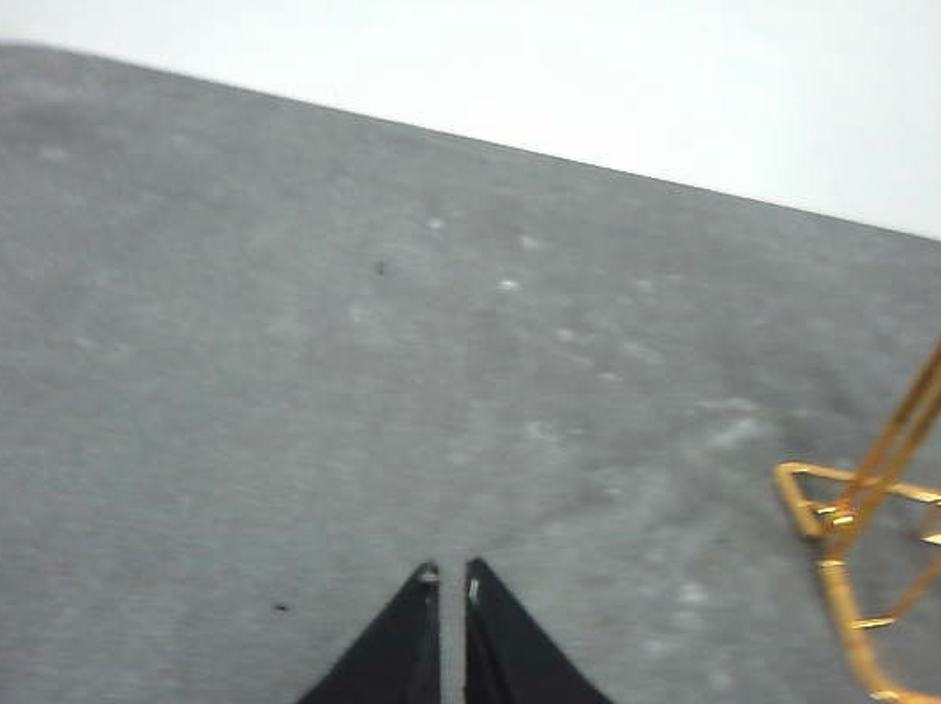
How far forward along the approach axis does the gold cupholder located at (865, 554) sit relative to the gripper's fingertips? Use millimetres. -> Roughly 195 millimetres ahead of the tips.
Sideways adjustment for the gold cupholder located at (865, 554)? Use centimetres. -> Roughly 17.6 centimetres to the right.
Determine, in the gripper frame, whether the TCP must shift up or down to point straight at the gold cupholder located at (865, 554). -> The gripper should go down.
